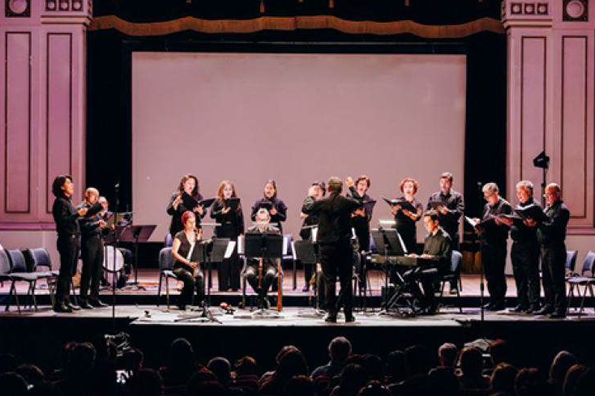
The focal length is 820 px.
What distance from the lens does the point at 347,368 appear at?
4.01 metres

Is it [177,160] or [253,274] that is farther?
[177,160]

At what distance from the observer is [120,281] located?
10888 millimetres

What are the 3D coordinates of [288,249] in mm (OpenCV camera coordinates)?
(-108, 661, 10483)

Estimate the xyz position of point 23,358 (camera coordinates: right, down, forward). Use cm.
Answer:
(-281, 164, 846)

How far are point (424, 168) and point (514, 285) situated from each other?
2.84 m

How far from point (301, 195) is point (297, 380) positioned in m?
10.1

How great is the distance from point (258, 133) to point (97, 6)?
3269 millimetres

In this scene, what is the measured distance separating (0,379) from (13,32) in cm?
1031

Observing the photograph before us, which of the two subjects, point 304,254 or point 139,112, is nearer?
point 304,254

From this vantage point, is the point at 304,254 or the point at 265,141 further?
the point at 265,141

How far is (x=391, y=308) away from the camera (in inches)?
374

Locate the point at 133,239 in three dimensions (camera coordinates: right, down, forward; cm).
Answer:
(-209, 53, 1053)

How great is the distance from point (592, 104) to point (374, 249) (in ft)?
15.3

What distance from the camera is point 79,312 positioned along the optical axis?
8.91 meters

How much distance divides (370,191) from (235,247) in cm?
395

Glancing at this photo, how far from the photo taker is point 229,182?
1022 cm

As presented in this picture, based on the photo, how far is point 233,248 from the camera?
9873 mm

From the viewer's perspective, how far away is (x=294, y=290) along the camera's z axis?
10.7 meters

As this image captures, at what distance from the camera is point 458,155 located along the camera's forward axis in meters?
13.7

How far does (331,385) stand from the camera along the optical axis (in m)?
4.60
